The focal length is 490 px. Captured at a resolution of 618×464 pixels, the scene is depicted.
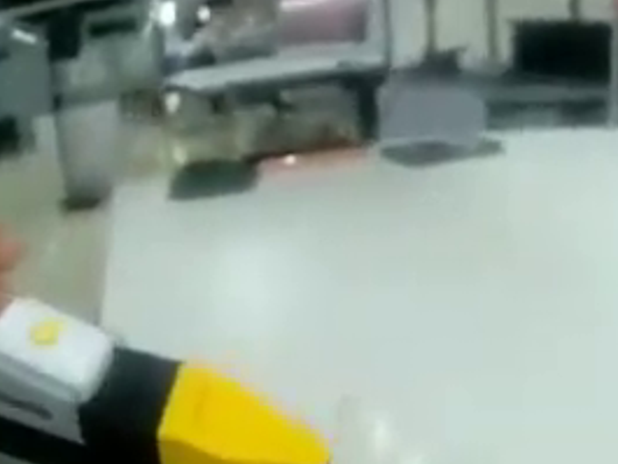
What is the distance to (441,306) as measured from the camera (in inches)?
10.62

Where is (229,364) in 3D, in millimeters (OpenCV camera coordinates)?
(-38, 63, 228)

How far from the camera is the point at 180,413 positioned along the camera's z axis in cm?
11.5

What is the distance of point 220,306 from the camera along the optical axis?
284mm

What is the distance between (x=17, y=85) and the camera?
3.44 meters

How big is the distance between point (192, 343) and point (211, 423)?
0.449 feet

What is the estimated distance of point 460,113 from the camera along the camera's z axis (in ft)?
7.41

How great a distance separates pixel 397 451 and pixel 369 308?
11.0 cm

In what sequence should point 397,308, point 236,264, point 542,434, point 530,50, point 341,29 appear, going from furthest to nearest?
point 530,50 > point 341,29 > point 236,264 > point 397,308 > point 542,434

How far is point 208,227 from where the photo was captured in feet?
1.37

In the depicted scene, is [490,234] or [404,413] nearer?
[404,413]

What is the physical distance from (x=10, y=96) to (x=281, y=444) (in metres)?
4.29

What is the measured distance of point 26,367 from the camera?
0.11 m

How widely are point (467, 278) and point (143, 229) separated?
28.3cm

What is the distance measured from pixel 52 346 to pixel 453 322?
0.658 feet

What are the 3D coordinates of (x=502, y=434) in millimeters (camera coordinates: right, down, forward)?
(77, 78, 171)

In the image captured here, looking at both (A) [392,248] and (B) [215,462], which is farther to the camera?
(A) [392,248]

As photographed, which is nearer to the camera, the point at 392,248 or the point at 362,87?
the point at 392,248

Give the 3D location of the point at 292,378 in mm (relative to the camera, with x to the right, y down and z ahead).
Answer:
(-7, 66, 215)

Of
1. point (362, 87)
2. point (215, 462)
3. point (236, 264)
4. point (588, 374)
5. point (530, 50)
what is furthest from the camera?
point (530, 50)

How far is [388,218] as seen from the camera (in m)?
0.42

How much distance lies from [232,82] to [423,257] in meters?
0.39

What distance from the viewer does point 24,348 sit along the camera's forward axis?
0.371 ft
